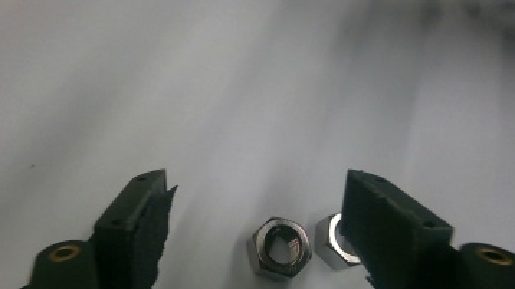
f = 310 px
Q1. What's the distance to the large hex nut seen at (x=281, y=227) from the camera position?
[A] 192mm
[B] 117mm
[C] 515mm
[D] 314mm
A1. [B] 117mm

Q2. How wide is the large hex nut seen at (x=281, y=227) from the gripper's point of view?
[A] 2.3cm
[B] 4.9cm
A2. [A] 2.3cm

